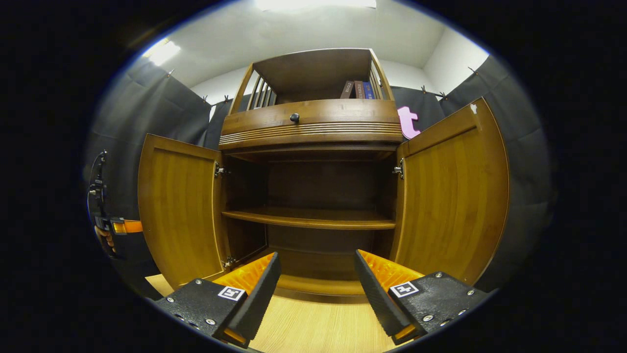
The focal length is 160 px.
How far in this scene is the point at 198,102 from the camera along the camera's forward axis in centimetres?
100.9

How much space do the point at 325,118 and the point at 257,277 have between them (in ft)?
1.436

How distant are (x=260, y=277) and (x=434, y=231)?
28.3 centimetres

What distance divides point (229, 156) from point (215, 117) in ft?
3.125

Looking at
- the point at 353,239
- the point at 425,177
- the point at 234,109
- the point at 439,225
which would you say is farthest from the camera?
the point at 353,239

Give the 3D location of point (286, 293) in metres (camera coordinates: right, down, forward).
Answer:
(-0.120, 0.547, 0.495)

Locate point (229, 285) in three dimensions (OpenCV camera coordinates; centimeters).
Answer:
(-6.0, 8.5, 7.4)

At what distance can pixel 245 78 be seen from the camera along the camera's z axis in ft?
1.869

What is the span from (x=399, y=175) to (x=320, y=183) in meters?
0.486

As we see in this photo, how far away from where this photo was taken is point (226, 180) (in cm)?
51.5

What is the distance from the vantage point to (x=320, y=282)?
0.477 meters

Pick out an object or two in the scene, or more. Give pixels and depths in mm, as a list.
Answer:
- drawer knob (294,117): 410 mm
- books (358,89): 656 mm
- shoe cabinet (308,196): 836 mm

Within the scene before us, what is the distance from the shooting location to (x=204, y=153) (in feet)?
1.314

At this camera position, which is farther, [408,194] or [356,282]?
[356,282]

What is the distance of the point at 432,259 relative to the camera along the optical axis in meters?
0.191

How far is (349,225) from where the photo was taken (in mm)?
404

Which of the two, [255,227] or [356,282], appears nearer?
[356,282]

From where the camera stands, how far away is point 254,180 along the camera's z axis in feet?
2.412
